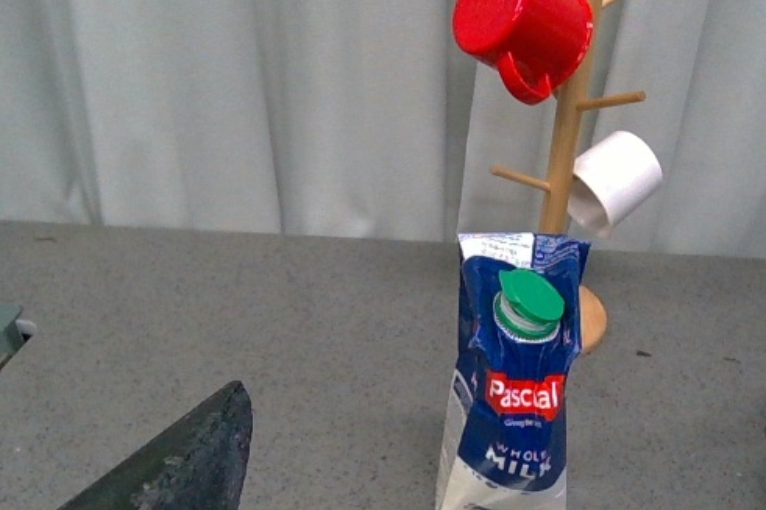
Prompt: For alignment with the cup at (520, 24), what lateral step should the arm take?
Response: right by 0.036 m

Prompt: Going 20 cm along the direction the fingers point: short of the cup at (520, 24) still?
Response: yes

